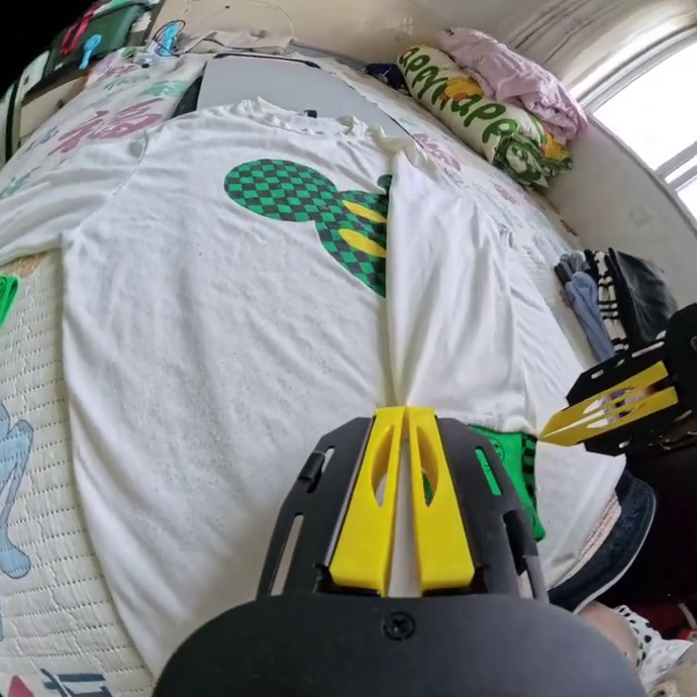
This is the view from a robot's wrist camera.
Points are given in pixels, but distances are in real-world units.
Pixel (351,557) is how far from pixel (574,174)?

Looks like 1964 millimeters.

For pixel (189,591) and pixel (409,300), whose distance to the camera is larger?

Pixel (409,300) lies farther out.

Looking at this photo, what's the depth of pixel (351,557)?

The camera is 57 millimeters from pixel (351,557).

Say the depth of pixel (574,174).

1133 millimeters from the camera.

